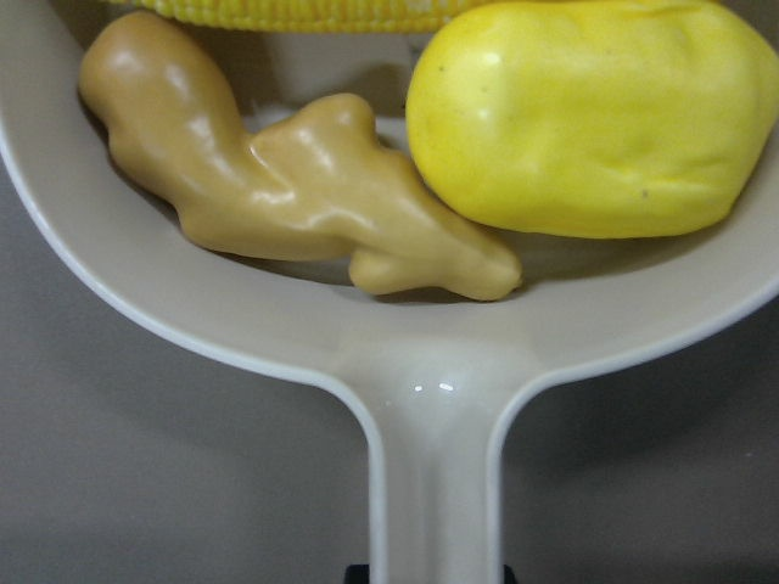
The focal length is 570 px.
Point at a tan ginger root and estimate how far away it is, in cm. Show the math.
Pixel: (309, 187)
Edges: (80, 90), (519, 268)
Apparent span = sqrt((519 - 80)**2 + (268 - 90)**2) = 474 px
True span ~ 13.5 cm
Distance = focal length * true span / apparent span = 570 * 13.5 / 474 = 16.2 cm
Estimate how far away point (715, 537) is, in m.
0.212
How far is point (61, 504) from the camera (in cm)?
19.1
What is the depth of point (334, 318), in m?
0.166
